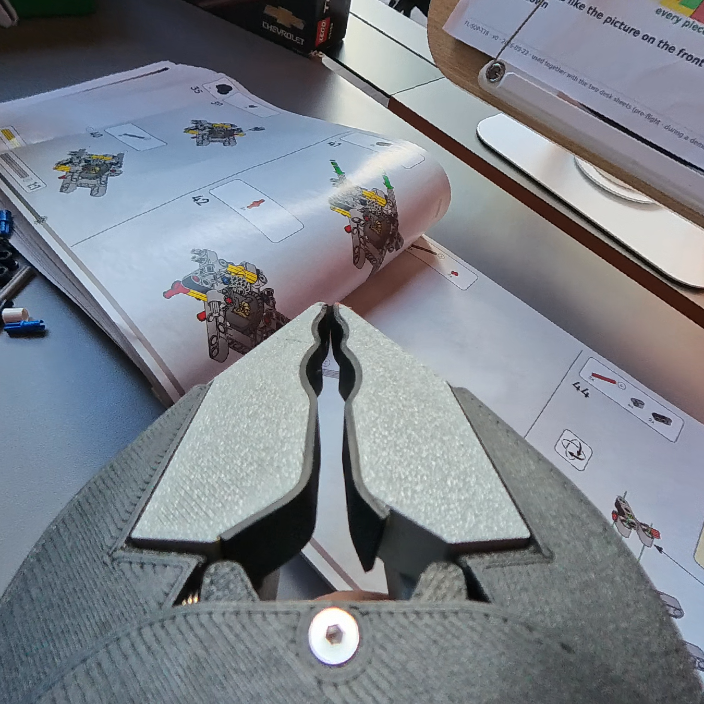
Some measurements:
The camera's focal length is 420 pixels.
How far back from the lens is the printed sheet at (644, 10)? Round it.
0.24 meters

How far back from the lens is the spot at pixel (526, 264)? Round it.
0.29 meters

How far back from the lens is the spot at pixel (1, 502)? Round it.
0.15 meters

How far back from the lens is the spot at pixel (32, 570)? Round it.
0.06 meters

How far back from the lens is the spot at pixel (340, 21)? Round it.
0.40 meters

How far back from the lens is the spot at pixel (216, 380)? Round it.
0.10 meters

